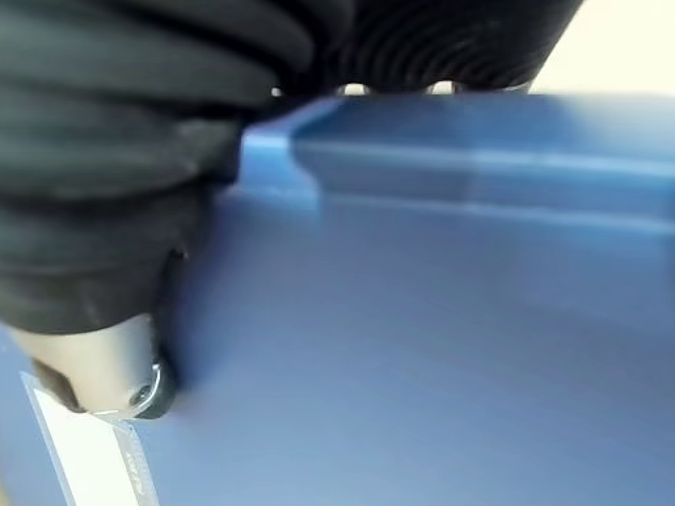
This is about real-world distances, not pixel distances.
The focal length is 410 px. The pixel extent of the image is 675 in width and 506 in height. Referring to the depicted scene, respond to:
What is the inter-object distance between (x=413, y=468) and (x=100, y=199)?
0.076m

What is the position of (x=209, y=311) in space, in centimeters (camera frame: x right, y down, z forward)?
(-2.9, 1.3, 9.0)

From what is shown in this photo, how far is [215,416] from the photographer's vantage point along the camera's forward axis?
0.105m

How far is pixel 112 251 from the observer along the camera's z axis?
0.052 metres

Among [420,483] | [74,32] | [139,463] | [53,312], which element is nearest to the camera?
[74,32]

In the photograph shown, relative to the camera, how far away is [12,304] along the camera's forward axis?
6.2cm

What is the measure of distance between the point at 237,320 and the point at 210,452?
2.13 inches

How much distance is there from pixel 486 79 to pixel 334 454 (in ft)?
0.289

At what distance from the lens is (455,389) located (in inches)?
2.77

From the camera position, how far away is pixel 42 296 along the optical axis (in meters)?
0.058

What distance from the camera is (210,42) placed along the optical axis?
0.045 metres

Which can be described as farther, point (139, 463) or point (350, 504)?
point (139, 463)

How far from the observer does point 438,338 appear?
0.224 ft

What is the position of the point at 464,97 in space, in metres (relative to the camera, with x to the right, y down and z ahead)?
(0.017, -0.021, 0.061)

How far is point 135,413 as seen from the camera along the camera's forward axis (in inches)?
3.90

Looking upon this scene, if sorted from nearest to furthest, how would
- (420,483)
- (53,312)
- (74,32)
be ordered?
1. (74,32)
2. (53,312)
3. (420,483)

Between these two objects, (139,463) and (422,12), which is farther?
(139,463)

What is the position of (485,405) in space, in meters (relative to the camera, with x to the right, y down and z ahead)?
(0.024, 0.025, 0.069)

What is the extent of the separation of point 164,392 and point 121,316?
0.038 metres

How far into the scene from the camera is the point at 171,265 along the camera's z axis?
75 millimetres

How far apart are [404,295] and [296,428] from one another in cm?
4.7

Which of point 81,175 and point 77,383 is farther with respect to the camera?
point 77,383

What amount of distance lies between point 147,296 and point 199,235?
2.0 centimetres
